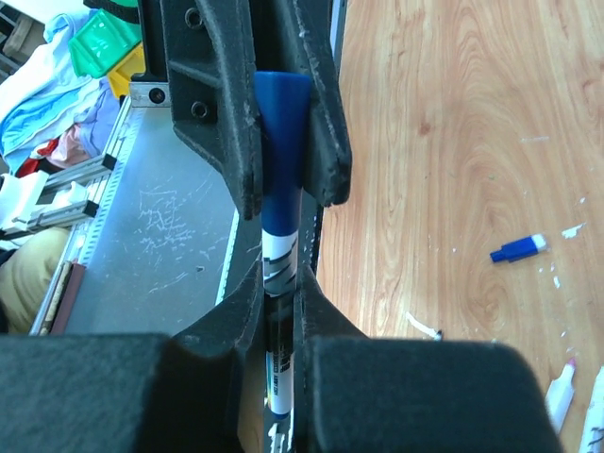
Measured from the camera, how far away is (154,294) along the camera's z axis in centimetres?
51.9

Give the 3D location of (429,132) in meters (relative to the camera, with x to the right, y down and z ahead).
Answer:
(0.139, -0.098, 0.391)

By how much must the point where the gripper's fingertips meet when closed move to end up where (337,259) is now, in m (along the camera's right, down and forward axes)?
(0.046, 0.017, 0.237)

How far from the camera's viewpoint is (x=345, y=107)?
47.5 centimetres

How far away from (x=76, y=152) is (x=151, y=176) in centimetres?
57.1

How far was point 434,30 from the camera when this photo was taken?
0.449 metres

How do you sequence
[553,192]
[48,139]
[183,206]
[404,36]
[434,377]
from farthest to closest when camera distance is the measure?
1. [48,139]
2. [183,206]
3. [404,36]
4. [553,192]
5. [434,377]

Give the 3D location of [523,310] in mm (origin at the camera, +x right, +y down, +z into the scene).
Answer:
(171, 66, 278)

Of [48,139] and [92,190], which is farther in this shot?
[48,139]

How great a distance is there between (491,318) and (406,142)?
0.666ft

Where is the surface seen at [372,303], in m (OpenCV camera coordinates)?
(0.069, 0.075, 0.345)

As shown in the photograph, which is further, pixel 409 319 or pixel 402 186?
pixel 402 186

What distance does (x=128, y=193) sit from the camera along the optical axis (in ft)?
2.244

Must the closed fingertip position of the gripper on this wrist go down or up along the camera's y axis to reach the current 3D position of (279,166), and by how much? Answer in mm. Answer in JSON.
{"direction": "up", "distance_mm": 32}

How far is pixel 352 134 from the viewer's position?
0.449 meters

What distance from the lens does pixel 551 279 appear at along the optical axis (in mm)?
277

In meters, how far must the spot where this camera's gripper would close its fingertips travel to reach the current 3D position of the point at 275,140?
0.080

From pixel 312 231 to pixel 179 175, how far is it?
306 mm

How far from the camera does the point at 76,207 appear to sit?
2.388 feet

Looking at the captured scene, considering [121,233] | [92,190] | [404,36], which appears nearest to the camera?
[404,36]

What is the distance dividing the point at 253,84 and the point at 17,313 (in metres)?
1.073

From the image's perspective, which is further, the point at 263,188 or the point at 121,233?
the point at 121,233

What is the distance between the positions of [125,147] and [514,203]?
0.743 meters

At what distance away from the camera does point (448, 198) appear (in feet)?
1.143

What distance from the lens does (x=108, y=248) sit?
0.639 metres

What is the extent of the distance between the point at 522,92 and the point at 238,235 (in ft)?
1.150

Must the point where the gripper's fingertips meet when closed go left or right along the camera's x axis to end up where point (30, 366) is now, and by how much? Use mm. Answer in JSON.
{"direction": "left", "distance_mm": 17}
